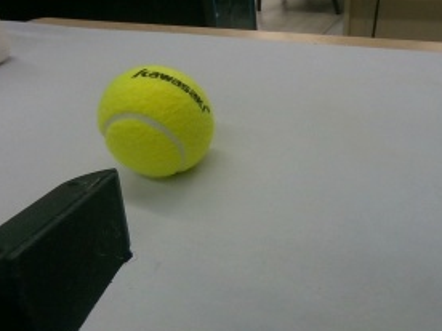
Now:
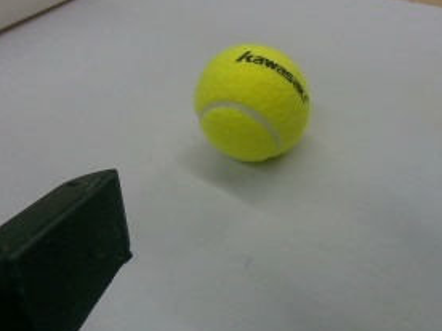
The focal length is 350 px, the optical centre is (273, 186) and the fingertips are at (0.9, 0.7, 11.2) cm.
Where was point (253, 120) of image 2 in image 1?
[152, 127]
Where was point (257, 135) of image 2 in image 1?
[158, 142]
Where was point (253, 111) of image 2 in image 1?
[151, 118]
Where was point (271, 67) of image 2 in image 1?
[166, 80]
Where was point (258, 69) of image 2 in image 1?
[153, 82]
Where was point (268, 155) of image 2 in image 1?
[176, 169]
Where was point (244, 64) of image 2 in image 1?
[139, 79]
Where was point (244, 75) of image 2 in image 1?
[139, 88]
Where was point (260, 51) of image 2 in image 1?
[155, 68]
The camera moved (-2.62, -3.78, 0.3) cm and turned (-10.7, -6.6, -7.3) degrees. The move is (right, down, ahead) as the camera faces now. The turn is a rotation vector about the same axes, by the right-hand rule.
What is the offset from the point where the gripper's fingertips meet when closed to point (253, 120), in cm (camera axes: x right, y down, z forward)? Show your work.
Match in image 1: (152, 127)
Lens distortion: small
With the camera's turn undone = (152, 127) rotated by (10.7, 6.6, 7.3) degrees = (203, 47)
Disparity in y = 47 - 120 = -73 px
Pixels from centre = 47 - 186 = -139 px
Depth = (focal length * move down - pixels from centre * move ahead) / disparity = (350 * (-3.78) - (-139) * 0.3) / (-73) = (-1323 - (-41.7)) / (-73) = -1281.3 / (-73) = 17.6 cm
Right of the camera = (x - centre x) * depth / focal length = (253 - 273) * 17.6 / 350 = -1.0 cm
Down from the camera = (y - centre y) * depth / focal length = (120 - 186) * 17.6 / 350 = -3.3 cm
From the fingertips = (right, down, depth) - fingertips = (-1.0, -3.3, 17.6) - (0.9, 0.7, 11.2) = (-1.9, -4.0, 6.4) cm
Between the fingers? no
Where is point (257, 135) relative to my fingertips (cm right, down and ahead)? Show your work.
Match in image 1: (158, 142)
Lens distortion: small
With the camera's turn undone = (158, 142) rotated by (10.7, 6.6, 7.3) degrees = (208, 64)
Disparity in y = 64 - 135 = -71 px
Pixels from centre = 64 - 186 = -122 px
Depth = (focal length * move down - pixels from centre * move ahead) / disparity = (350 * (-3.78) - (-122) * 0.3) / (-71) = (-1323 - (-36.6)) / (-71) = -1286.4 / (-71) = 18.1 cm
Right of the camera = (x - centre x) * depth / focal length = (257 - 273) * 18.1 / 350 = -0.8 cm
Down from the camera = (y - centre y) * depth / focal length = (135 - 186) * 18.1 / 350 = -2.6 cm
From the fingertips = (right, down, depth) - fingertips = (-0.8, -2.6, 18.1) - (0.9, 0.7, 11.2) = (-1.7, -3.3, 6.9) cm
Between the fingers? no
